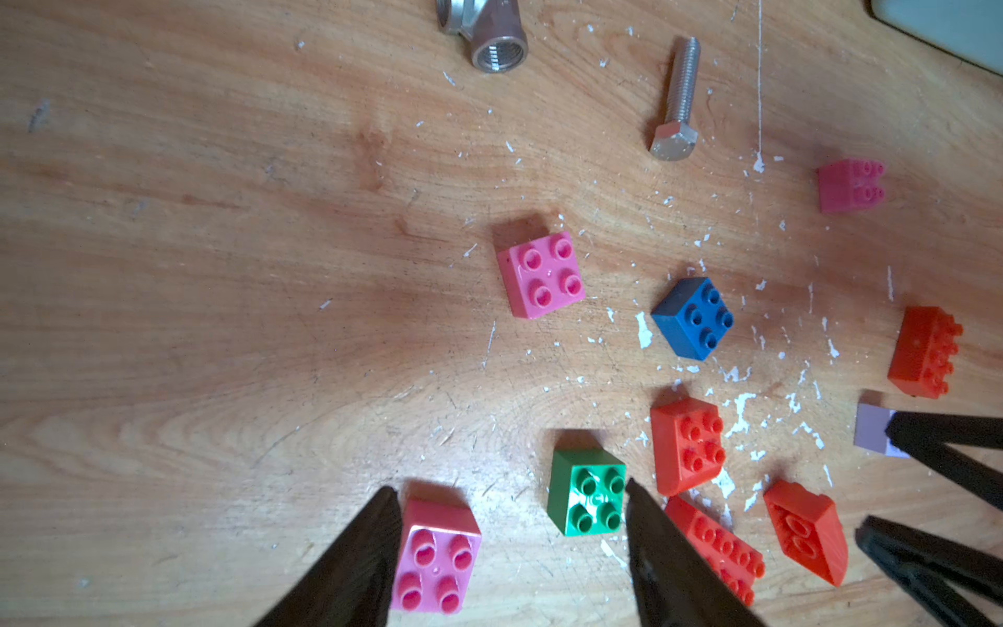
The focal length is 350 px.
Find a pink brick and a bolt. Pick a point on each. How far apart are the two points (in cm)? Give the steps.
Pink brick: at (541, 273), depth ≈ 15.9 cm
Bolt: at (674, 142), depth ≈ 18.9 cm
Difference in the image plane ≈ 10.1 cm
Depth difference = 18.9 - 15.9 = 3.0 cm
Total distance = √(difference in the image plane² + depth difference²) = √(10.1² + 3.0²) = 10.5 cm
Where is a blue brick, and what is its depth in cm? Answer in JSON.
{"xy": [695, 318], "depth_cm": 19.3}
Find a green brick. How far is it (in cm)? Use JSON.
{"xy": [586, 473], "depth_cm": 16.7}
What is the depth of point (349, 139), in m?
0.149
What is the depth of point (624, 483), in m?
0.171
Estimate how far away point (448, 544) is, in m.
0.147
